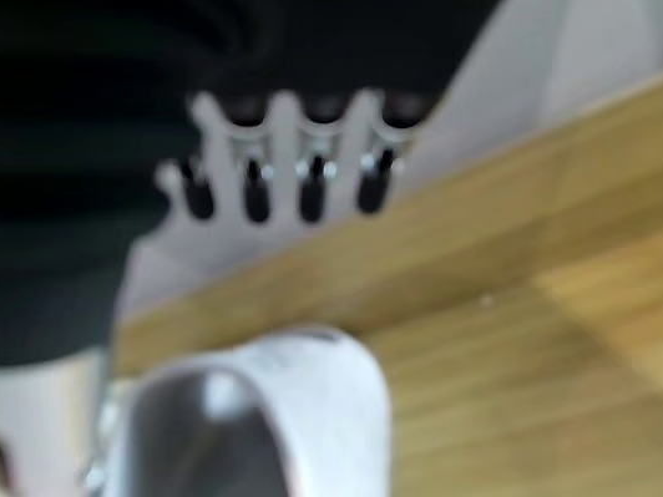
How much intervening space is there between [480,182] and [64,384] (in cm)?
30.3

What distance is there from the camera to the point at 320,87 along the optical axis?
3.05 inches

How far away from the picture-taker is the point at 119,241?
65mm

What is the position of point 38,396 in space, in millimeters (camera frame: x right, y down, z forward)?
(-61, 31, 75)

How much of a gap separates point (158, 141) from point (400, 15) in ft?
0.143

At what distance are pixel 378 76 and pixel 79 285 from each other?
0.067 m

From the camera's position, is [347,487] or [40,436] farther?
[347,487]

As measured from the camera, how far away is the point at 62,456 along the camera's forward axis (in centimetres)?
8.8

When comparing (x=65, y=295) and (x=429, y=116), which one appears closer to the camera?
(x=65, y=295)

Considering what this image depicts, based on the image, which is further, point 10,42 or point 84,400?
point 84,400

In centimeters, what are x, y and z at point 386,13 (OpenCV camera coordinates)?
(0.8, -3.7, 6.7)

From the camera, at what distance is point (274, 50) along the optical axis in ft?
0.222

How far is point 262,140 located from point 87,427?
92 millimetres

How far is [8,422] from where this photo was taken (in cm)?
7.5

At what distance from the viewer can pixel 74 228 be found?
57mm

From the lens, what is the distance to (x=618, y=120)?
0.295 meters

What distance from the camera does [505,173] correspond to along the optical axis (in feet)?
1.026
